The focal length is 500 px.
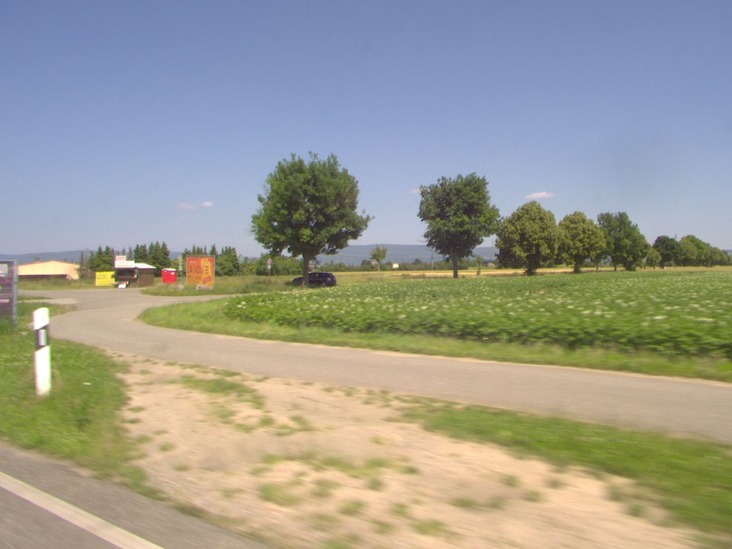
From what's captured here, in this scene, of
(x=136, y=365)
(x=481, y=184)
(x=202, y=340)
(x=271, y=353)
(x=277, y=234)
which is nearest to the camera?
(x=136, y=365)

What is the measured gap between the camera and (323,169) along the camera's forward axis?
41020 millimetres

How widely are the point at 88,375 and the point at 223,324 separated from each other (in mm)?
8537

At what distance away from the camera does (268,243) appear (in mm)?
43148

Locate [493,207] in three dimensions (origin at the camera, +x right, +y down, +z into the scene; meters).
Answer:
(15.20, -7.74, 58.21)

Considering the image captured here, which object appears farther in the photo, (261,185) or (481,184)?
(481,184)

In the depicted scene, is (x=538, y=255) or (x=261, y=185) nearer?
(x=261, y=185)

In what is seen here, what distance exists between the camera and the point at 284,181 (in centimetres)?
4157

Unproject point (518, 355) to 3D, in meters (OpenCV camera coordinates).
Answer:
(2.79, 1.43, 8.96)

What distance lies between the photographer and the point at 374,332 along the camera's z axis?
11721 millimetres

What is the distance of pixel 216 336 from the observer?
44.8ft

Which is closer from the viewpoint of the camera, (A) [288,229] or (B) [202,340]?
(B) [202,340]

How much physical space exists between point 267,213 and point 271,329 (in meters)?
30.2

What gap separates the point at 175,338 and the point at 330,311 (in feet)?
13.5

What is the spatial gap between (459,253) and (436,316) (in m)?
49.9

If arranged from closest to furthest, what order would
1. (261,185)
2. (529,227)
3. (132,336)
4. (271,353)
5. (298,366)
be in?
(298,366) < (271,353) < (132,336) < (261,185) < (529,227)

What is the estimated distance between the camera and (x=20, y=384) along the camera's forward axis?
6364mm

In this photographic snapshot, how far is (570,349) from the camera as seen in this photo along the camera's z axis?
392 inches

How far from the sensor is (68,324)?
17.9 m

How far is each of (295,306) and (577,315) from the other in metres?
8.91

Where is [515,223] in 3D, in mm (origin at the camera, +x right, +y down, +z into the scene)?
(22269, -7353, 72552)

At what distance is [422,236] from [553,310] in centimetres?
4721

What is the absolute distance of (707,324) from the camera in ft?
31.3
